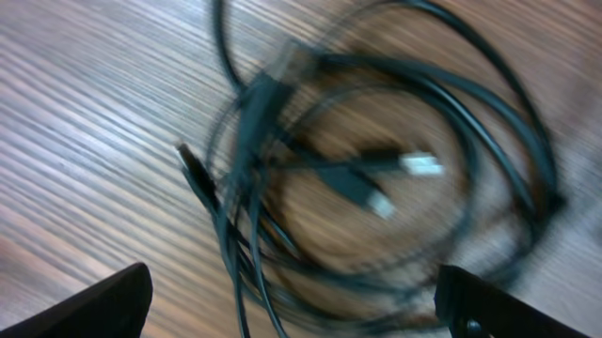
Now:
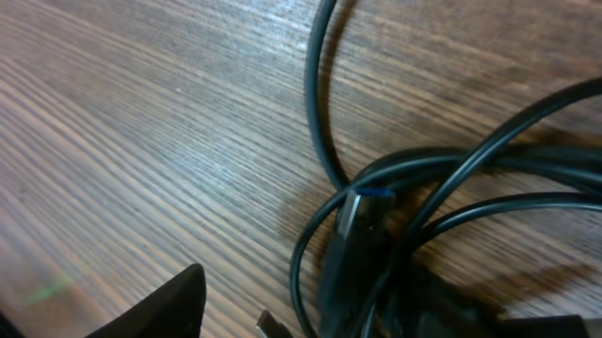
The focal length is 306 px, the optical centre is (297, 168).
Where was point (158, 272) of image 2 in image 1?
[76, 189]
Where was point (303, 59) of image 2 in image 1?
out of view
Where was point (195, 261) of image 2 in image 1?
[116, 172]
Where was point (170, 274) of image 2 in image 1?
[89, 188]
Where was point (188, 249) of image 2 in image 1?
[108, 161]
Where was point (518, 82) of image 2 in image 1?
[350, 13]
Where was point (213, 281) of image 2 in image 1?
[134, 187]
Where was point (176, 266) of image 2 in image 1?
[95, 179]
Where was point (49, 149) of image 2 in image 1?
out of view
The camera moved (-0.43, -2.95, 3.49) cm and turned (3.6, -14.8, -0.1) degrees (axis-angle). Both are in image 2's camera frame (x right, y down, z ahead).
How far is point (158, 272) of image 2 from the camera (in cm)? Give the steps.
Match in image 1: (76, 189)
Lens distortion: small
Without the rotation = (76, 189) rotated by (-3.6, 14.8, 0.1) degrees = (178, 204)
Disparity in y = 204 − 272 = -68 px
Pixels from centre = 204 − 168 = 36 px
Depth = (focal length × move down − pixels from centre × move ahead) ÷ disparity = (306 × (-2.95) − 36 × 3.49) ÷ (-68) = (-902.7 − 125.64) ÷ (-68) = -1028.34 ÷ (-68) = 15.1 cm
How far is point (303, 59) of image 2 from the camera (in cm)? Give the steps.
Match in image 1: out of view, so can't triangulate
Depth by eye ≈ 9.2 cm
